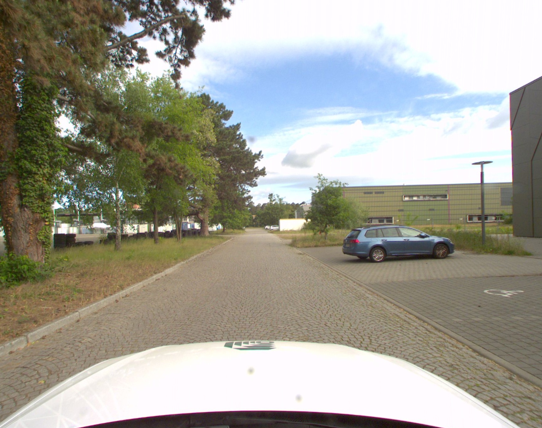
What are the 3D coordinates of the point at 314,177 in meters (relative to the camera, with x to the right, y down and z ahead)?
(3.39, -2.84, 25.06)

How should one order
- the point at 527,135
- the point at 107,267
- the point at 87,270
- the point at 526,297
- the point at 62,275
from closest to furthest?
1. the point at 526,297
2. the point at 62,275
3. the point at 87,270
4. the point at 107,267
5. the point at 527,135

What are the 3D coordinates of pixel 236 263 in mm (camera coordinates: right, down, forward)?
(-1519, 2063, 12815)

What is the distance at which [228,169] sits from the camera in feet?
94.9

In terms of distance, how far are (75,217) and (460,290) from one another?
1714 centimetres

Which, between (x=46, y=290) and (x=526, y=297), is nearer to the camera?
(x=46, y=290)

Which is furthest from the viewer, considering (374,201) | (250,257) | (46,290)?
(374,201)

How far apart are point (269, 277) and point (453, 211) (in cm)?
8117

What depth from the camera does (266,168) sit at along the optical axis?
37951 millimetres

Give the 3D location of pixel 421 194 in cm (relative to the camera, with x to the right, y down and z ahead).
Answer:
(3597, -462, 7747)

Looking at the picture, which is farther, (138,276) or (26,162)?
(138,276)

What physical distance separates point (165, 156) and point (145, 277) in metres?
4.33

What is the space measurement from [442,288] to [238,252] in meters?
12.7

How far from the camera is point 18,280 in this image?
6.31 metres

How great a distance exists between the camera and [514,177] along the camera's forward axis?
73.9ft

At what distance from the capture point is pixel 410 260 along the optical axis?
42.4 ft

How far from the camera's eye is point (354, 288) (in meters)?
7.96

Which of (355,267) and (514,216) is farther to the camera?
(514,216)

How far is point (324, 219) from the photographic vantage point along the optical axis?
23.6 meters

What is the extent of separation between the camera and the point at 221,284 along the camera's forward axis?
7.88m

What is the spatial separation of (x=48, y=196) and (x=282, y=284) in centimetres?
623

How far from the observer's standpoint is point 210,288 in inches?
297

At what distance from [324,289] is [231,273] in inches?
141
